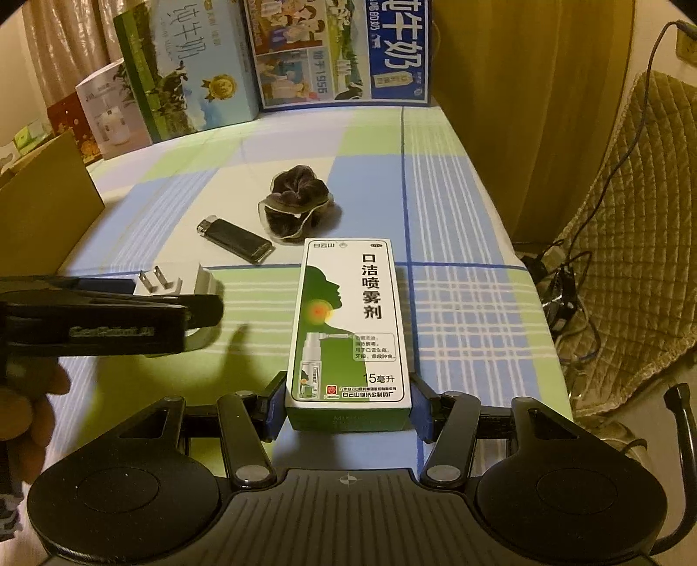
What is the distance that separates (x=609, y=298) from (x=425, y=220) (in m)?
0.531

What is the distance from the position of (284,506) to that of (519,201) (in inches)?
31.93

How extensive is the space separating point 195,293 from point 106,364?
0.100 m

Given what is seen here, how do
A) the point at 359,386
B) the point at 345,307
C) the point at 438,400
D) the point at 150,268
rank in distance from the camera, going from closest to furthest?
the point at 438,400, the point at 359,386, the point at 345,307, the point at 150,268

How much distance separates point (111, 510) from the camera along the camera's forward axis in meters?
0.037

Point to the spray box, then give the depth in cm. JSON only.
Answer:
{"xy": [349, 322], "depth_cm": 14.6}

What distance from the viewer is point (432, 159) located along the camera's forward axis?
327 millimetres

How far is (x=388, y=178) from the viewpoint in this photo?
30.5 cm

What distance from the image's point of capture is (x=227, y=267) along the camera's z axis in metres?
0.244

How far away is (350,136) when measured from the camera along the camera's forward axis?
1.238 feet

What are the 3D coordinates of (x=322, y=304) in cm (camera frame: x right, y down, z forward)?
(-1.2, 0.2, 15.3)

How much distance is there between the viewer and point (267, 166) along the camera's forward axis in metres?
0.343

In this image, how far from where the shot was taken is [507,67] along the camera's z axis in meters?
0.439

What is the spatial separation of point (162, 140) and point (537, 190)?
2.655 feet

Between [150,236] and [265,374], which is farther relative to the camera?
[150,236]

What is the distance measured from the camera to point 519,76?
45.1 cm

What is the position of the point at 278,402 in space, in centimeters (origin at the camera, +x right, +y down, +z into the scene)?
(-2.6, 3.7, 11.4)

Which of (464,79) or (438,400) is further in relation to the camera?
(464,79)
